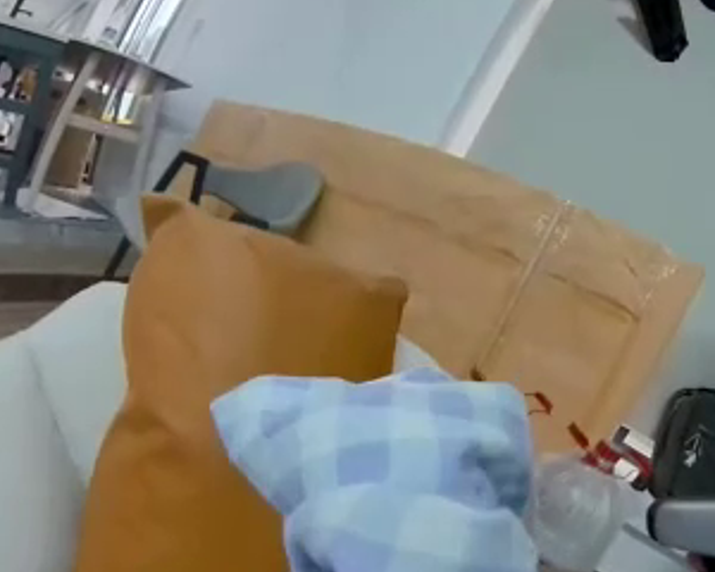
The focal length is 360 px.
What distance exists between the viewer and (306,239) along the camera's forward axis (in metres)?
1.26

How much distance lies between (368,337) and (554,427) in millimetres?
520

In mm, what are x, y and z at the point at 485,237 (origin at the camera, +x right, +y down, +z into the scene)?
(337, -143, 952)

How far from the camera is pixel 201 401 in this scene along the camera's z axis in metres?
0.31

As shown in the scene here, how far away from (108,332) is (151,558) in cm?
28.2

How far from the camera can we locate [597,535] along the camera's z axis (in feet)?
1.63

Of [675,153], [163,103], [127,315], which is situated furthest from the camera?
[163,103]

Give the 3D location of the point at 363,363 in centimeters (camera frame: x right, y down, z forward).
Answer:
(0.5, 8.9, 41.5)

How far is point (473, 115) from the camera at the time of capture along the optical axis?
116.0 cm

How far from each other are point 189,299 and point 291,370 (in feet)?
0.40

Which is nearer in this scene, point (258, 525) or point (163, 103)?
point (258, 525)

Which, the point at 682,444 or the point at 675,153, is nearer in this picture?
the point at 682,444

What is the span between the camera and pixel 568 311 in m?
0.82

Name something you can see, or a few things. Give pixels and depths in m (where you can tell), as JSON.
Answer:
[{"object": "cloth", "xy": [403, 546]}, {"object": "orange cushion", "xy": [170, 451], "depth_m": 0.284}]

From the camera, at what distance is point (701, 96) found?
0.83 m

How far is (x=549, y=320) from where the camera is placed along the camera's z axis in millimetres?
839

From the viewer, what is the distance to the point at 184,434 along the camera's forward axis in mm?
294

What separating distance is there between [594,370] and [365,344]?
68.8 cm
